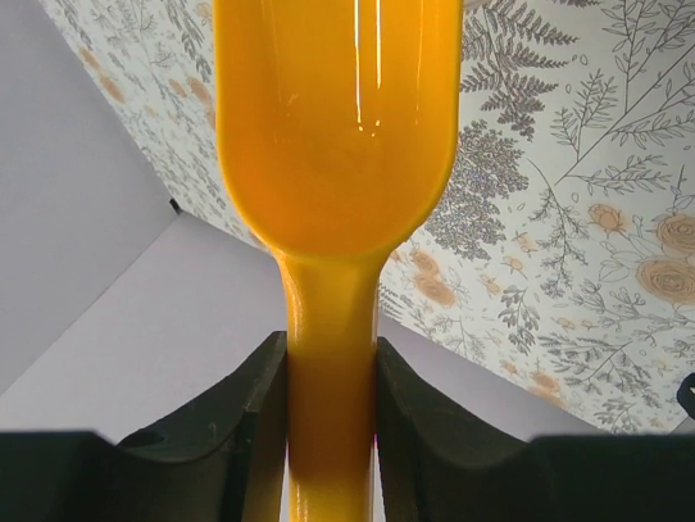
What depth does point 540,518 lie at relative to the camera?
32mm

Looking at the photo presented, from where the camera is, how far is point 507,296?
1.379ft

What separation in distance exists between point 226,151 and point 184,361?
0.628m

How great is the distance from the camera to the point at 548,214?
32.0 cm

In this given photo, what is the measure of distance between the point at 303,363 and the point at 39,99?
2.119 ft

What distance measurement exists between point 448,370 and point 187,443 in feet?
1.870

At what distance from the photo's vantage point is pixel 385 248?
0.119 metres

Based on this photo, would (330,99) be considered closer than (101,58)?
Yes

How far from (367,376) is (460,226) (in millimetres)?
280

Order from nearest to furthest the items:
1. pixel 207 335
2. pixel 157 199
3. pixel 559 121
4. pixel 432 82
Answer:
1. pixel 432 82
2. pixel 559 121
3. pixel 207 335
4. pixel 157 199

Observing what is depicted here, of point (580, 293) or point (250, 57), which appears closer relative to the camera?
point (250, 57)

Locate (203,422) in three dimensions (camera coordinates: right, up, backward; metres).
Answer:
(-0.023, -0.026, -0.078)

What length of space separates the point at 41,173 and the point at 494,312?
0.583 metres

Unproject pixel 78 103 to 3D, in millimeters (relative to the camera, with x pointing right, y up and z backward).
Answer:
(-349, 205, -645)

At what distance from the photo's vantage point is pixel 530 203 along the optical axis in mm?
322

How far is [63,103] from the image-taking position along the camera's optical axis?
2.067 feet

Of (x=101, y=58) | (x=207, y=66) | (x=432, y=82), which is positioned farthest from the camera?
(x=101, y=58)

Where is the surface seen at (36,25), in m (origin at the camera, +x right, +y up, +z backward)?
(-0.358, 0.272, -0.572)

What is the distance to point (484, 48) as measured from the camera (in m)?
0.259

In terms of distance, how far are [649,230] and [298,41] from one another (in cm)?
24.3

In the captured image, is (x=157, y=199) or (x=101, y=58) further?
(x=157, y=199)

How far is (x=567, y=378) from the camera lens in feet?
1.517

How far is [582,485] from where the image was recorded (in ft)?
0.103
